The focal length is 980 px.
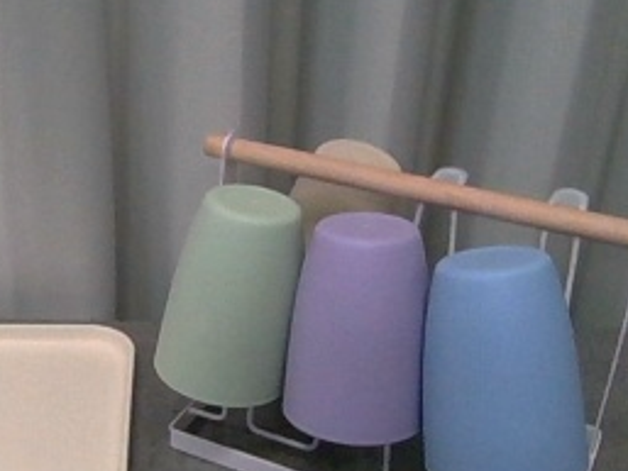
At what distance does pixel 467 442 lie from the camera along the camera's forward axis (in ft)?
1.569

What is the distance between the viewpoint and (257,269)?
1.671 feet

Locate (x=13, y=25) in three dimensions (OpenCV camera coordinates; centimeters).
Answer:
(-19.0, -13.4, 60.9)

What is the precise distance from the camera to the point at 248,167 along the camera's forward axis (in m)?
0.575

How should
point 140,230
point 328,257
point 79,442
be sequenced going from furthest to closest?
point 140,230
point 79,442
point 328,257

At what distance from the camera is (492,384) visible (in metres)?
0.468

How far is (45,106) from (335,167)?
21.5 centimetres

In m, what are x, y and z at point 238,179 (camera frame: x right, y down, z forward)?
(-0.045, -0.032, 0.575)

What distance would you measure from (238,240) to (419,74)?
23.4 centimetres

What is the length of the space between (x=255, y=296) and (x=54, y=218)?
9.05 inches

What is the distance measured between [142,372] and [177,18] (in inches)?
9.36

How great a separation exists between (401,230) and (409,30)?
0.212 meters

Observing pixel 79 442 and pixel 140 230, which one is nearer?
pixel 79 442

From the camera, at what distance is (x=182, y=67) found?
0.661 metres

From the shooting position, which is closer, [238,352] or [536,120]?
[238,352]

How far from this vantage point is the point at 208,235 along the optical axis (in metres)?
0.513

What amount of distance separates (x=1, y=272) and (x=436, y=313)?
1.147 ft

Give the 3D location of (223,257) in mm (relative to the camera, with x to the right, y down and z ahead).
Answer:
(-47, 12, 510)

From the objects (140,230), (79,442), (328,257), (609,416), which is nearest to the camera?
(328,257)

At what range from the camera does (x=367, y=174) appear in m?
0.544

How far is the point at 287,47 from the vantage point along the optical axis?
0.691m

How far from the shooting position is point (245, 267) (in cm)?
50.9

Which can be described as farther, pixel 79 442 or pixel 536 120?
pixel 536 120
